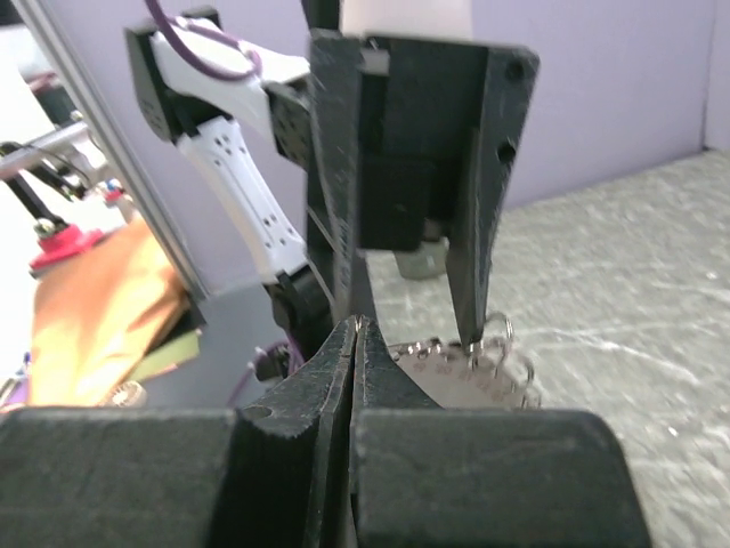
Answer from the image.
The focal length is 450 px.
* **farther one between point column 621, row 203 and point column 219, row 27:** Point column 621, row 203
* **farther target (point column 381, row 372, point column 293, row 97):** Point column 293, row 97
* **sensor-to-point column 63, row 23 distance:** 65.0 cm
* **depth to point column 713, row 103:** 82.1 cm
